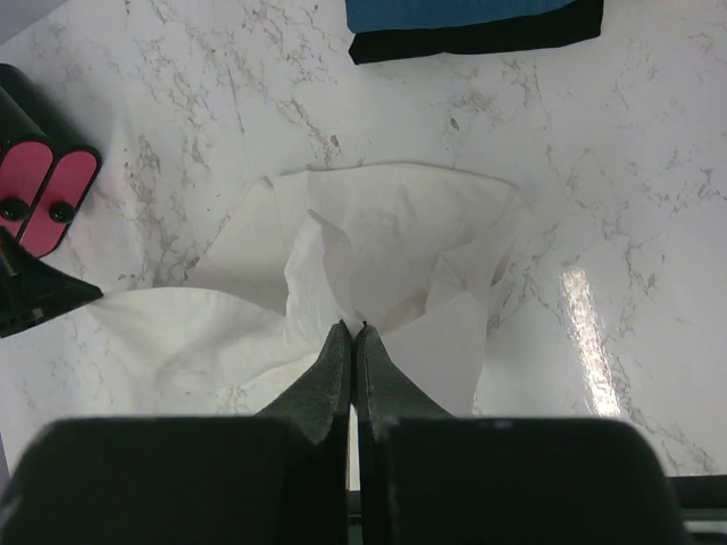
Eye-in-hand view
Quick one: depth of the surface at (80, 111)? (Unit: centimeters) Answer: 61.7 cm
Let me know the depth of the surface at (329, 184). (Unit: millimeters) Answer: 482 mm
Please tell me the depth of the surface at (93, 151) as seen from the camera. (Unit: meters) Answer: 0.584 m
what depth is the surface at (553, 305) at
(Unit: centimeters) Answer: 41.2 cm
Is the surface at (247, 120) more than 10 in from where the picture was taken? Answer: yes
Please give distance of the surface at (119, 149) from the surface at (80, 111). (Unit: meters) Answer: 0.094 m
